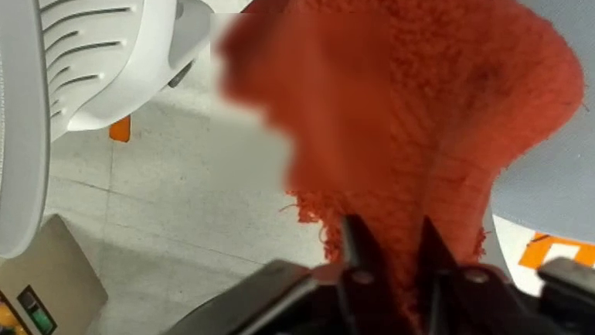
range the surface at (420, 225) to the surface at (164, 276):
137 centimeters
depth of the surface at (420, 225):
16 centimeters
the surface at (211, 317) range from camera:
11 centimeters
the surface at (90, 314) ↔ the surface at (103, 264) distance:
13 centimeters
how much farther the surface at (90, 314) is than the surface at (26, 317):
19 centimeters
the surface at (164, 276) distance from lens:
145 centimeters
